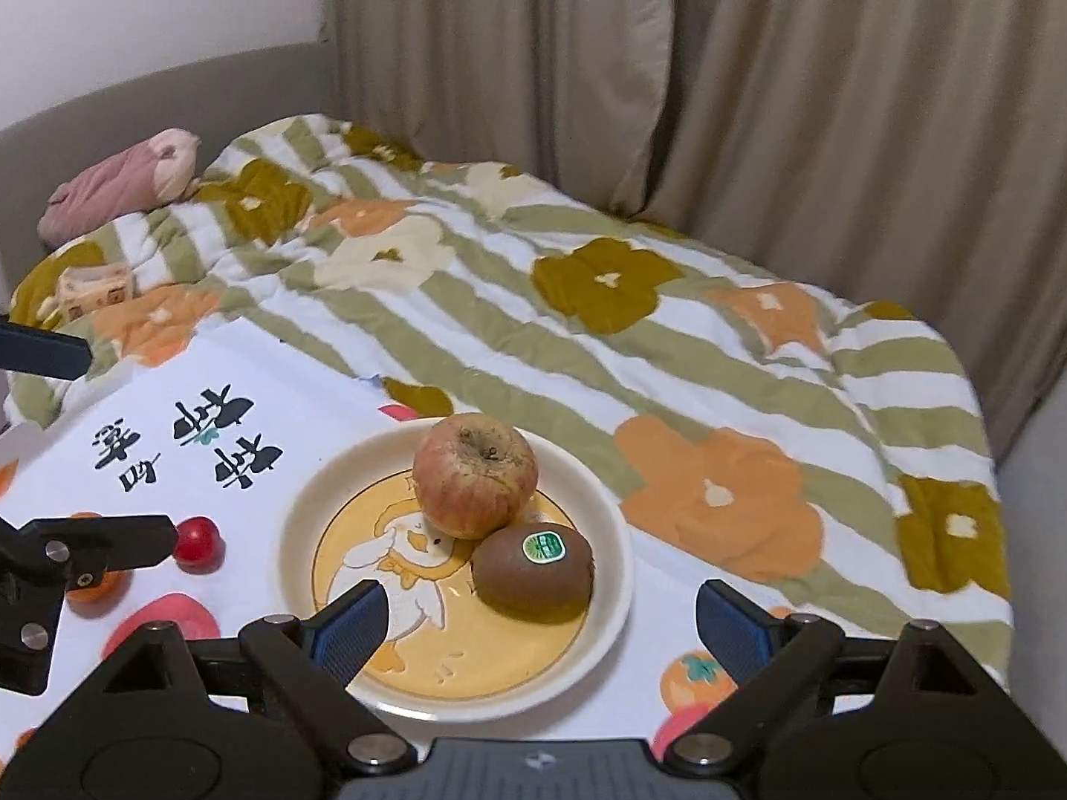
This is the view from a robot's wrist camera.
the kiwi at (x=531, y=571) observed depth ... 276mm
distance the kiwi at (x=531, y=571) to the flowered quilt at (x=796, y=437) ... 534mm
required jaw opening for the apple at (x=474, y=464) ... 66mm
